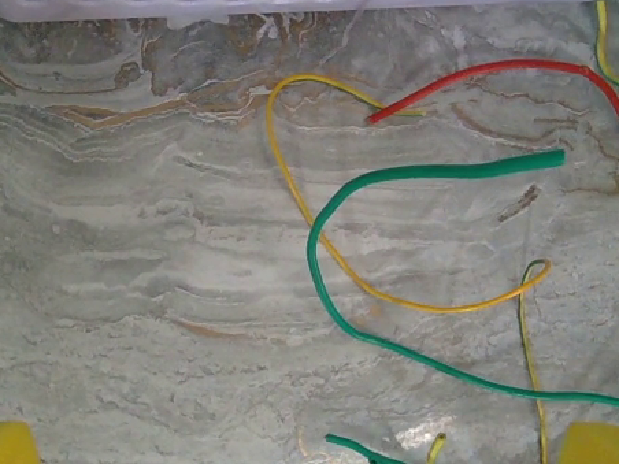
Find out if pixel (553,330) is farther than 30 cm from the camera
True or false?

false

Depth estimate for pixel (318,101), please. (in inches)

About 7.9 in from the camera.

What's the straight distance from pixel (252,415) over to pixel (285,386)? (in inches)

About 0.6 in apart.

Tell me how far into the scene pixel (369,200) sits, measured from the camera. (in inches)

Depth: 8.0 in.

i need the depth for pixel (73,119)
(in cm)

About 17.3 cm.

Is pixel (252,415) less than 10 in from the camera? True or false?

true

